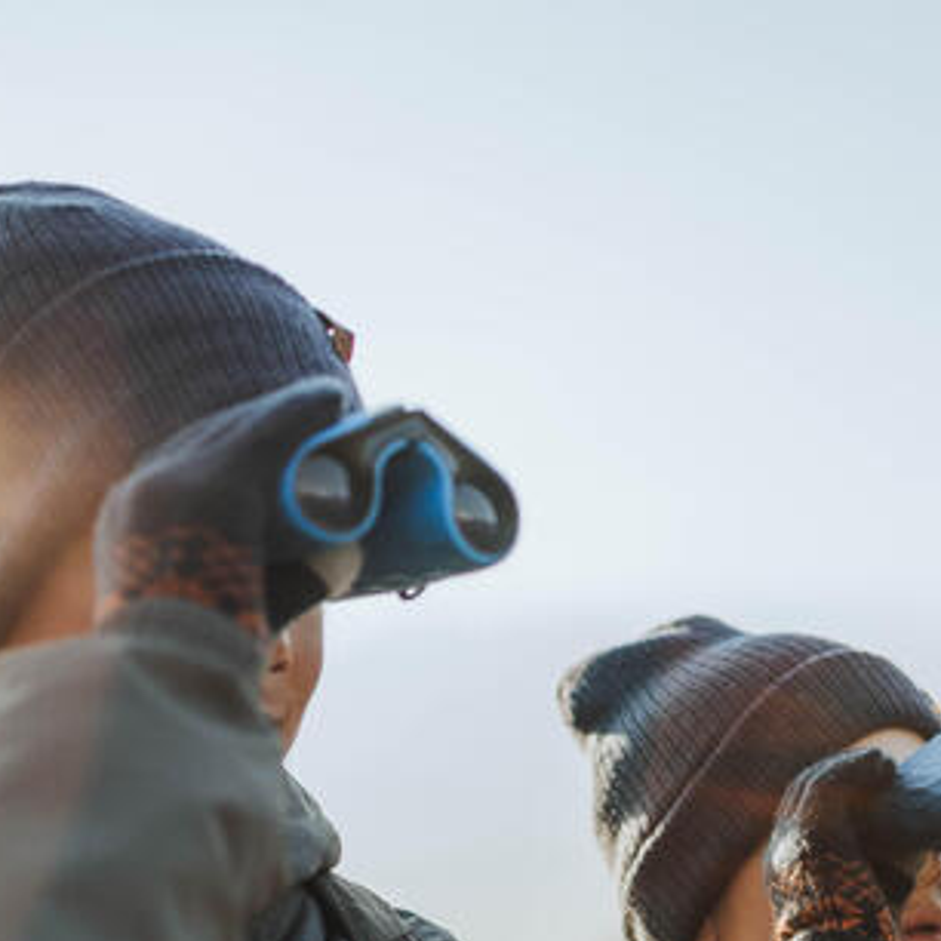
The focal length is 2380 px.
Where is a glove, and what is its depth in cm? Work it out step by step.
Location: (219, 512)
Edge pixels: (99, 622), (336, 379)
Size in the image = √((336 - 99)² + (622 - 379)²) = 339 px
True size ≈ 12.4 cm
Distance from the camera = focal length · true size / size in the image = 2380 · 12.4 / 339 = 87.1 cm
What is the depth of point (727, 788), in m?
1.46
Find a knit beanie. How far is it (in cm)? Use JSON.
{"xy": [53, 392], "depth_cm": 100.5}
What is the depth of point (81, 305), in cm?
101.8
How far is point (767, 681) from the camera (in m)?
1.47
